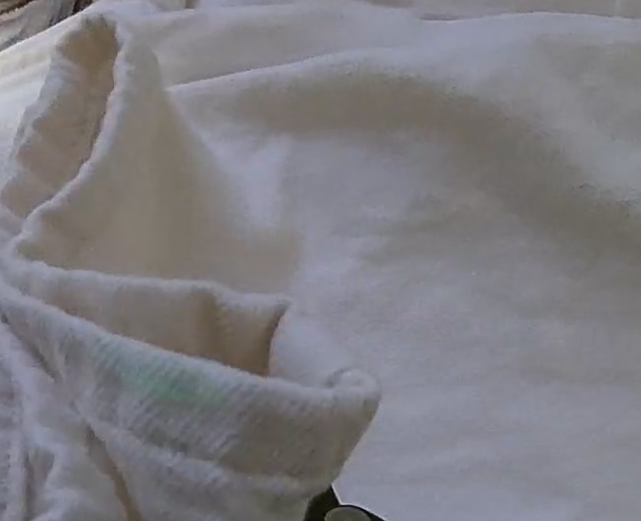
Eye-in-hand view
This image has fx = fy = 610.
Distance from camera to the surface at (x=347, y=206) minus distance to the surface at (x=235, y=425): what is it?
about 7.9 centimeters
I'd like the distance from the camera to the surface at (x=33, y=14).
about 18.2 centimeters
What's the spatial distance between the surface at (x=240, y=195) and the surface at (x=347, y=206)?
about 2.6 centimeters
Assess if the surface at (x=240, y=195) is at a larger distance from the camera than the surface at (x=116, y=477).
yes
How far back from the lens is the surface at (x=347, y=187)?
about 14.8 centimeters
